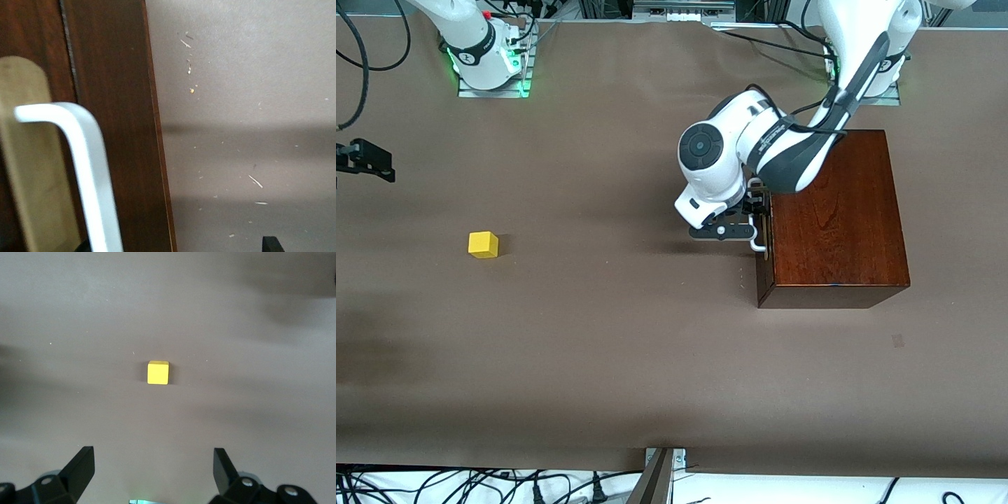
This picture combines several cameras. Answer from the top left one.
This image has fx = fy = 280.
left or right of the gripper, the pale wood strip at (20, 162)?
left
